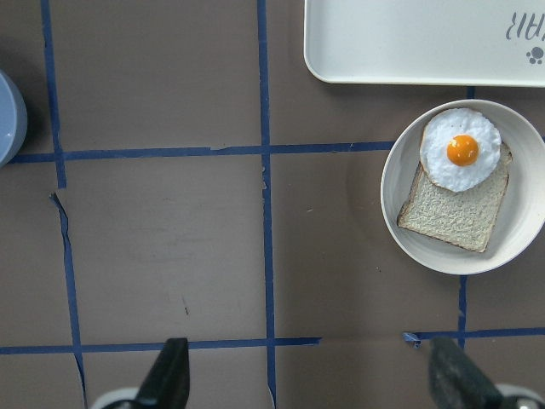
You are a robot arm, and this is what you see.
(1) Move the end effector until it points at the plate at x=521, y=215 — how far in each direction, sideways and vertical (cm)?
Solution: Right: 27.9 cm, up: 1.2 cm.
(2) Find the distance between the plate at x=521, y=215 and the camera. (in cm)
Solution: 46.9 cm.
